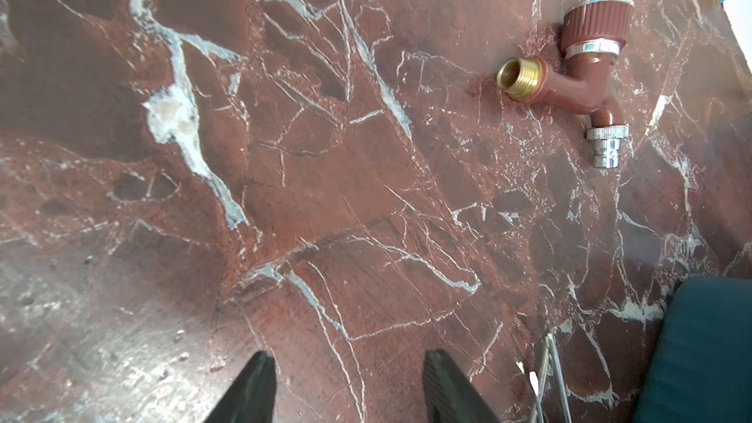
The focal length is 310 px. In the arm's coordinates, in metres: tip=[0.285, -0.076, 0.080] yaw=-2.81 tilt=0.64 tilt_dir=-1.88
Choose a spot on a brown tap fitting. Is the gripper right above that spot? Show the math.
Brown tap fitting: at (581, 71)
Spot straight below the gripper: (292, 295)
Offset right in the image ≈ 0.192 m
Offset up in the image ≈ 0.127 m
Image right, in the arm's axes = (cos(yaw), sin(yaw)) = (cos(-2.81), sin(-2.81)) = (-0.946, -0.326)
Image up, in the arm's axes = (-sin(yaw), cos(yaw)) = (0.326, -0.946)
Move = offset right · image right + offset up · image up = 0.192 · (-0.946, -0.326) + 0.127 · (0.326, -0.946) = (-0.140, -0.183) m
Goal = tip + move = (0.285, -0.076) + (-0.140, -0.183) = (0.145, -0.259) m
Distance to move = √((-0.140)² + (-0.183)²) = 0.230 m
Lined up (within 0.02 m)? 0.230 ≥ 0.02, so no
